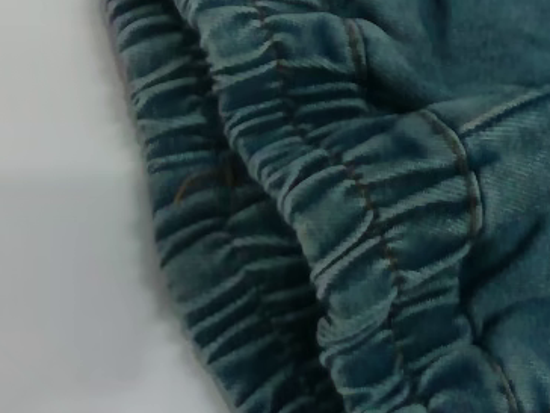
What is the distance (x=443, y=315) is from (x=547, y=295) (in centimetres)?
3.8

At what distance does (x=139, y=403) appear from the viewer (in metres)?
0.20

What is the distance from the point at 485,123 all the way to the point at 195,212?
0.240 ft

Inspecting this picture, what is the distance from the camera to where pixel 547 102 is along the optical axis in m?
0.24

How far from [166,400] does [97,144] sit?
2.54 inches

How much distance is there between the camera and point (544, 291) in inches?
8.97

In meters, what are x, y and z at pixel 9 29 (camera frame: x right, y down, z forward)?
(-0.066, -0.044, 0.231)

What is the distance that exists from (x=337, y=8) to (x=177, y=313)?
9.2 centimetres

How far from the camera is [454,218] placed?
0.678 ft

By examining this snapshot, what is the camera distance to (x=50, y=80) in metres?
0.23

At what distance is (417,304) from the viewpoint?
0.20 m

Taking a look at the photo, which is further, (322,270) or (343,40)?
(343,40)

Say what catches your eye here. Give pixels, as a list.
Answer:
- gathered waist (298, 227)

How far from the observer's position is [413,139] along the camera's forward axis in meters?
0.21

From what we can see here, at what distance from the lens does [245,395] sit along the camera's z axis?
0.671 feet

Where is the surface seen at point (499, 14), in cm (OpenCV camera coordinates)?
(6.3, -5.4, 26.1)
